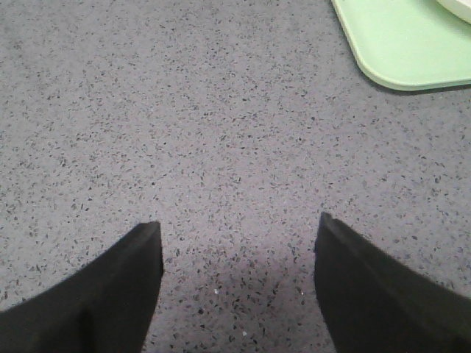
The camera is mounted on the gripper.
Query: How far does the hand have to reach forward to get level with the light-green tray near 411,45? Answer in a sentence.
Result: Only counting the approach direction, the light-green tray near 411,45 is forward of the fingertip plane by 21.5cm.
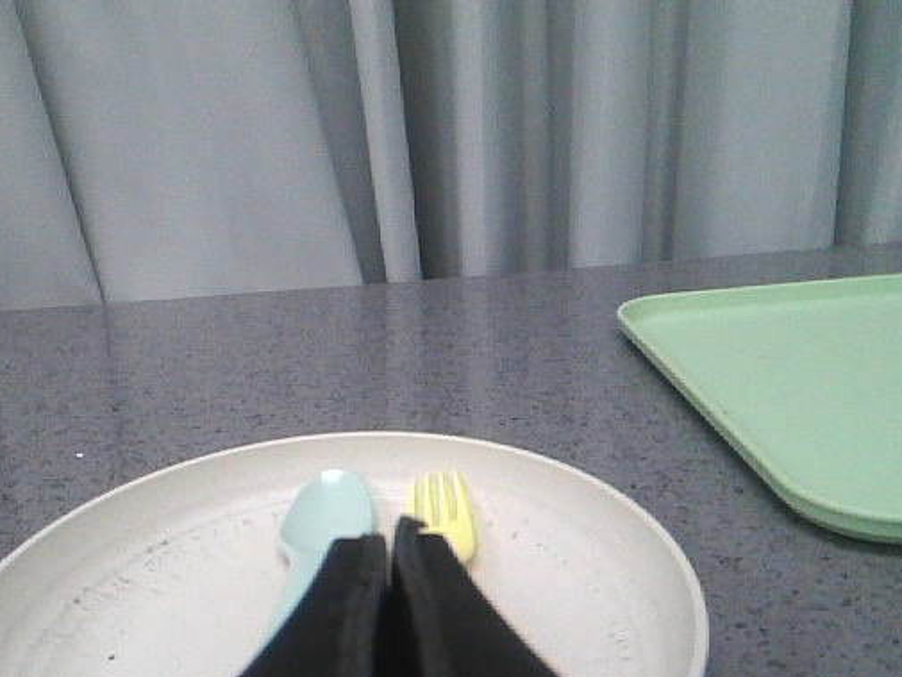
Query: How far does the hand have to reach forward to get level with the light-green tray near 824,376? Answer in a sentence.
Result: Only counting the approach direction, the light-green tray near 824,376 is forward of the fingertip plane by 29.7cm.
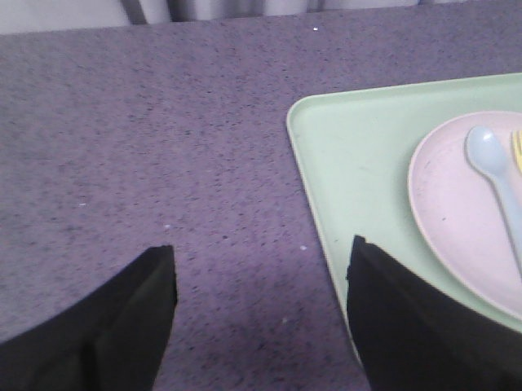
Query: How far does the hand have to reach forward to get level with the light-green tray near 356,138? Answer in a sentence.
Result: Only counting the approach direction, the light-green tray near 356,138 is forward of the fingertip plane by 26.9cm.
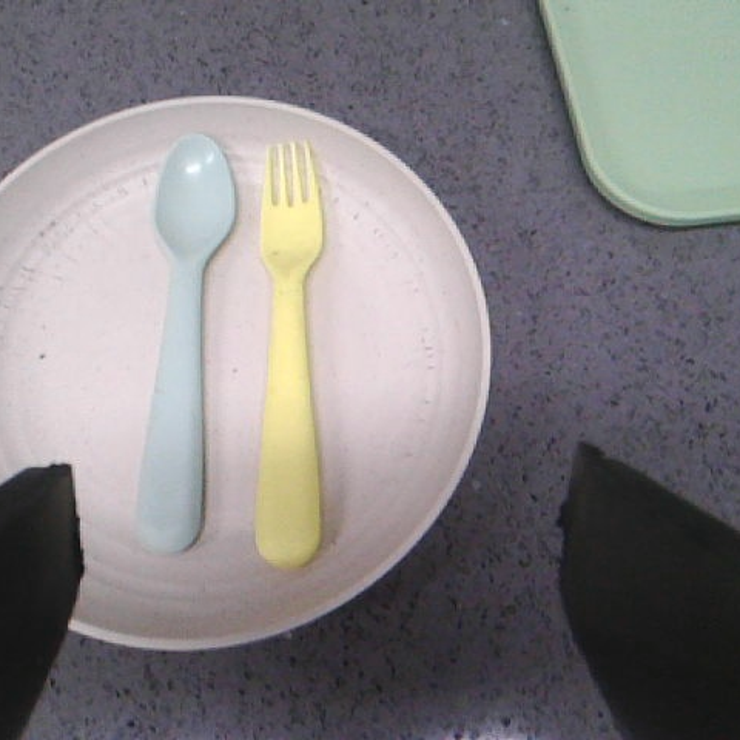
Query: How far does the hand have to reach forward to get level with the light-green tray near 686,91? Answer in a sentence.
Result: Only counting the approach direction, the light-green tray near 686,91 is forward of the fingertip plane by 24.5cm.
